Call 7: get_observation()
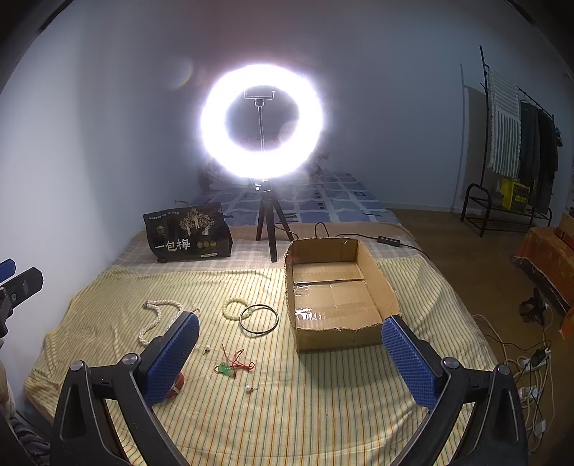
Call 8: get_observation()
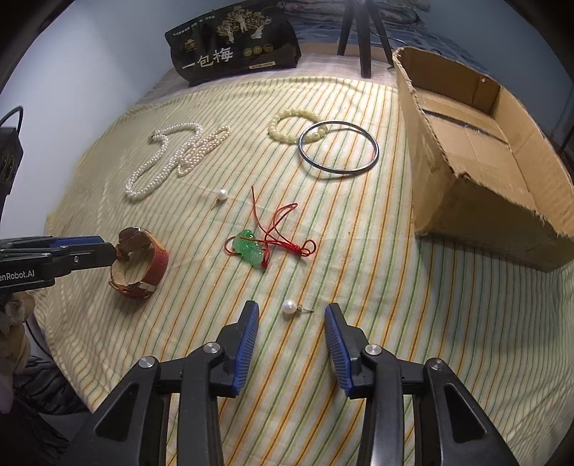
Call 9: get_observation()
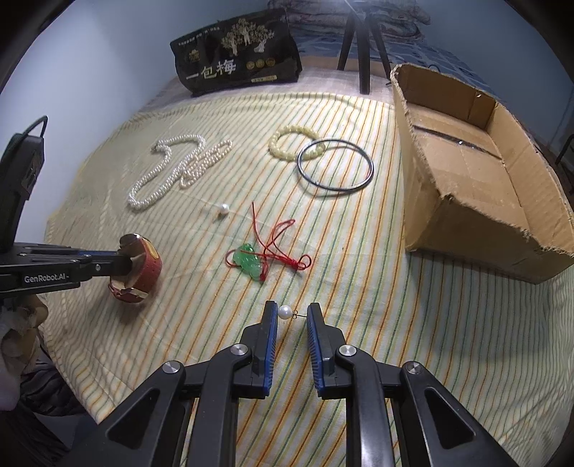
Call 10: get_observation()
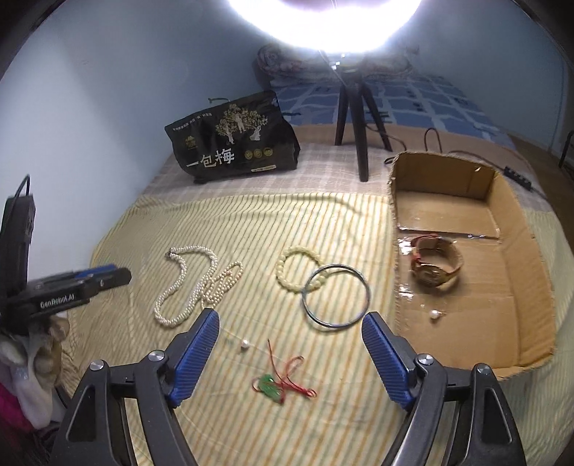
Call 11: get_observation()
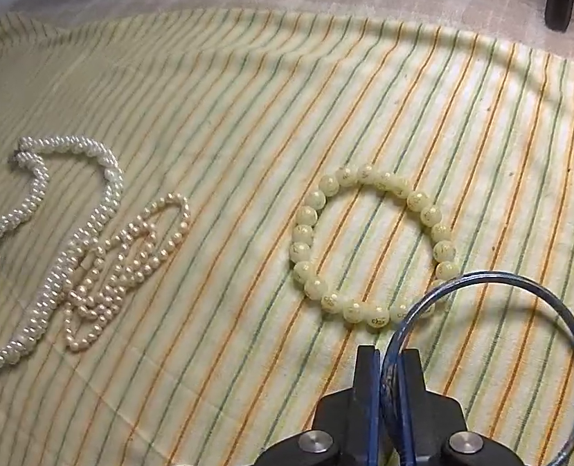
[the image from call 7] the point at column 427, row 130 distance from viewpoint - 143.5 cm
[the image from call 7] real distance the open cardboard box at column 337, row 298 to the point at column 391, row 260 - 20.3 cm
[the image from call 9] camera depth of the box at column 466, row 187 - 15.3 cm
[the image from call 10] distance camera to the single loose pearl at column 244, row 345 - 20.5 cm
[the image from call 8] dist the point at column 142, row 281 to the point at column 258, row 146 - 15.5 cm
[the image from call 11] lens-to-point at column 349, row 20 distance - 20.3 cm
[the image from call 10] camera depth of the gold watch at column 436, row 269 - 17.9 cm
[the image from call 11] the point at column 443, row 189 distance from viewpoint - 15.0 cm
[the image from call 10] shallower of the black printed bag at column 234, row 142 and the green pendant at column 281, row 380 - the green pendant
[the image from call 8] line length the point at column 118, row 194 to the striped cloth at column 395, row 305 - 30.8 cm
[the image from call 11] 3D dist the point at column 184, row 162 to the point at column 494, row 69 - 14.8 cm
